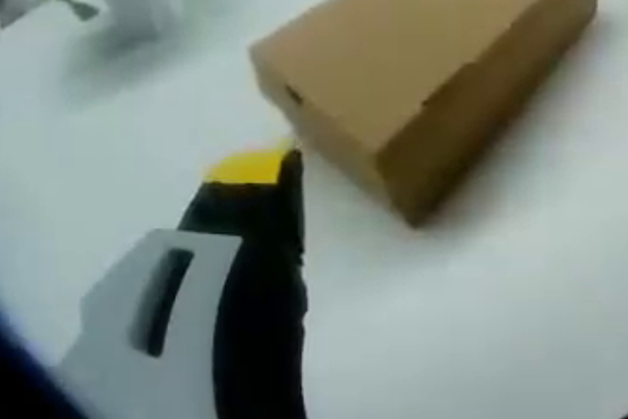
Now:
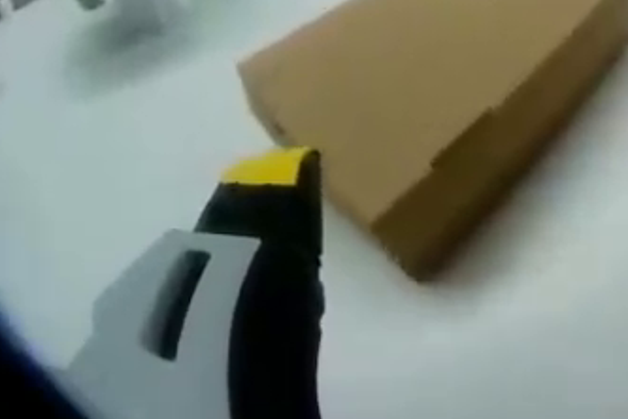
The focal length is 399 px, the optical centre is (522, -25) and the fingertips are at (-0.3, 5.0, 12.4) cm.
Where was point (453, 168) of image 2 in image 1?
[442, 110]
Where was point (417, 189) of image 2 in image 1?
[415, 123]
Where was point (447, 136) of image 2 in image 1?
[437, 82]
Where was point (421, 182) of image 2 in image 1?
[417, 117]
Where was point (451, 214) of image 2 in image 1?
[441, 156]
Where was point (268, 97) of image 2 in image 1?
[278, 67]
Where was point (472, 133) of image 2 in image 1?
[457, 80]
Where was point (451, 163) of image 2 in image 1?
[443, 102]
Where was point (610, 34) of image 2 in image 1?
[570, 11]
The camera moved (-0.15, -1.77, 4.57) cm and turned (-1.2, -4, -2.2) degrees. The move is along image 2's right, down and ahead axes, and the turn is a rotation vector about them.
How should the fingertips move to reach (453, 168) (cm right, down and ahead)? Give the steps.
In image 1: (442, 110)
Lens distortion: too large to triangulate
Depth ≈ 16.9 cm
Right of the camera ≈ -3.2 cm
Down from the camera ≈ 9.0 cm
From the fingertips = (right, down, depth) - fingertips = (-3.2, 9.0, 16.9) - (-0.3, 5.0, 12.4) = (-2.9, 4.0, 4.5) cm
Between the fingers? no
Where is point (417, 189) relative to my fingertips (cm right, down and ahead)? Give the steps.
In image 1: (415, 123)
Lens distortion: too large to triangulate
Depth ≈ 14.9 cm
Right of the camera ≈ -4.5 cm
Down from the camera ≈ 9.1 cm
From the fingertips = (right, down, depth) - fingertips = (-4.5, 9.1, 14.9) - (-0.3, 5.0, 12.4) = (-4.2, 4.1, 2.5) cm
Between the fingers? no
